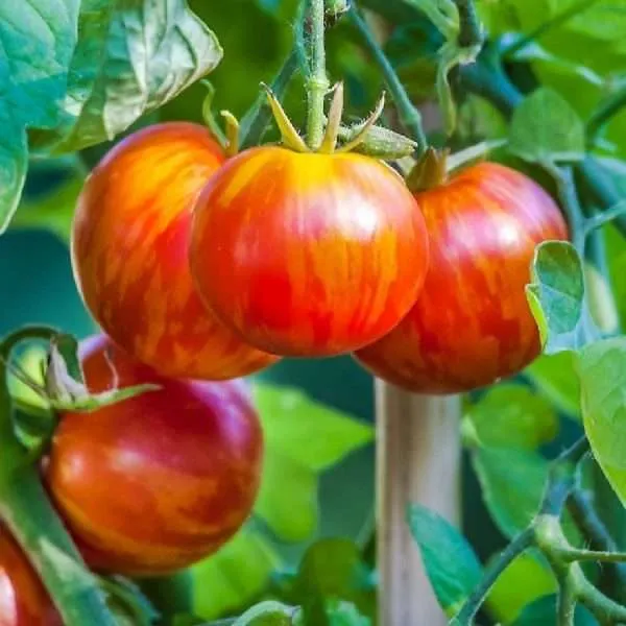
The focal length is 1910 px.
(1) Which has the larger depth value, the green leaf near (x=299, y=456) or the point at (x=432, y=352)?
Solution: the green leaf near (x=299, y=456)
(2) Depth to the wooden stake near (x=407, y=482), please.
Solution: 20.8 inches
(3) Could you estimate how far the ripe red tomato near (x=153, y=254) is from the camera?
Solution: 16.4 inches
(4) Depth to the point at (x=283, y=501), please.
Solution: 25.7 inches
